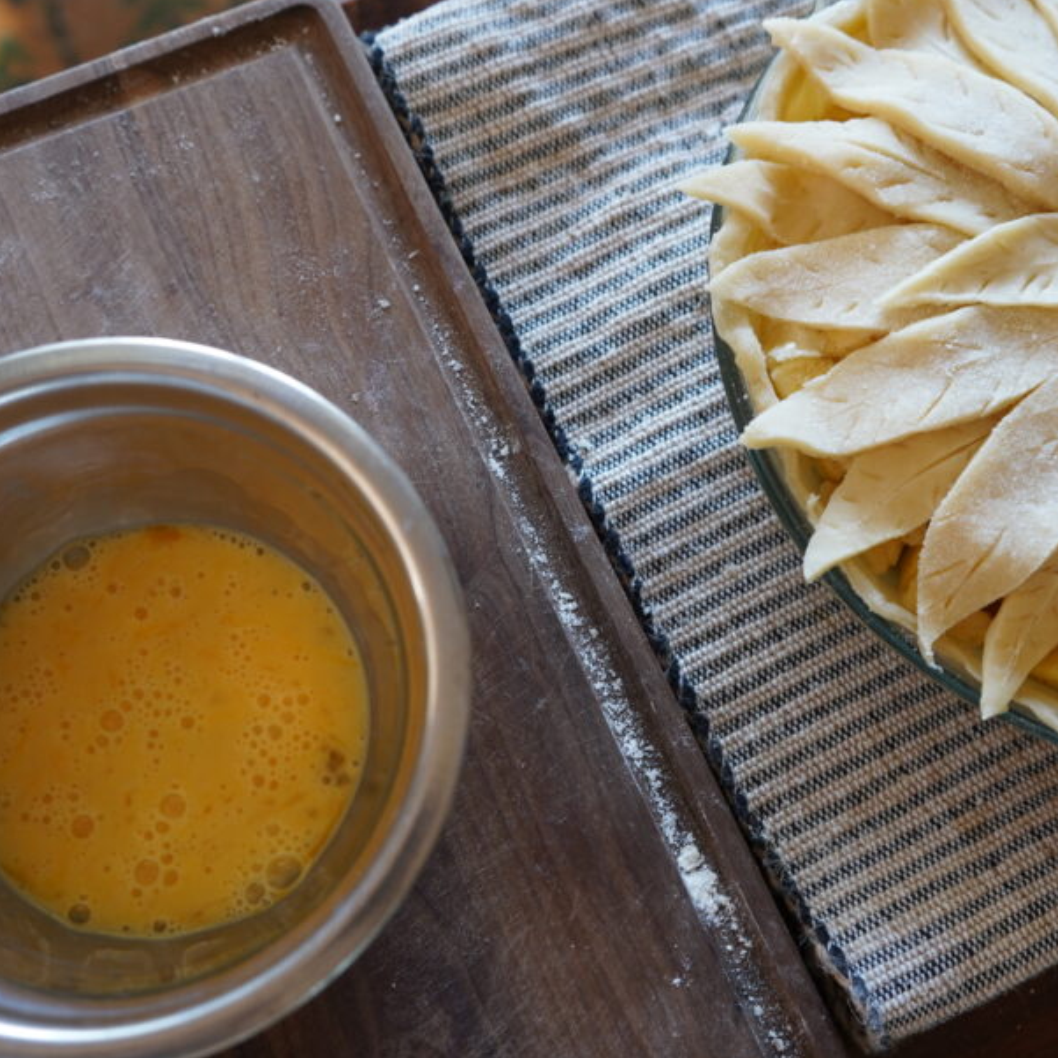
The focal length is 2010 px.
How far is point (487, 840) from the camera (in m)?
0.475
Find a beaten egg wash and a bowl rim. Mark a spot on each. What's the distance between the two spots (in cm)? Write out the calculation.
Beaten egg wash: at (159, 728), depth: about 45.4 cm
Bowl rim: at (250, 974), depth: about 40.3 cm
Difference across the image: about 5.2 cm
Depth difference = 45.4 - 40.3 = 5.1 cm
Straight-line distance = sqrt(difference across the image^2 + depth difference^2) = sqrt(5.2^2 + 5.1^2) = 7.3 cm
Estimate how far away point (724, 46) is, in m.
0.561
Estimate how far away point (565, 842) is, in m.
0.476
